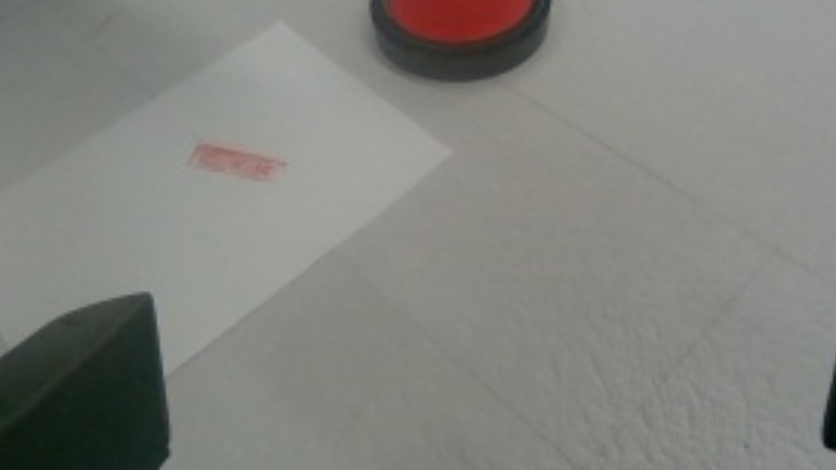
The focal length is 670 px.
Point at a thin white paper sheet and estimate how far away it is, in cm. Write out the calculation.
Position in the image: (192, 207)
Edges: (4, 333), (377, 96)
Size in the image = √((377 − 4)² + (333 − 96)²) = 442 px
Physical size ≈ 14.6 cm
Depth = focal length × physical size ÷ size in the image = 670 × 14.6 ÷ 442 = 22.1 cm
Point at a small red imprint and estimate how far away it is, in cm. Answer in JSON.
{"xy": [213, 158], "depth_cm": 23.6}
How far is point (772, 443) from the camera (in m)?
0.170
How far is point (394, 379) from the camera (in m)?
0.187
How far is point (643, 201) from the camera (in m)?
0.213
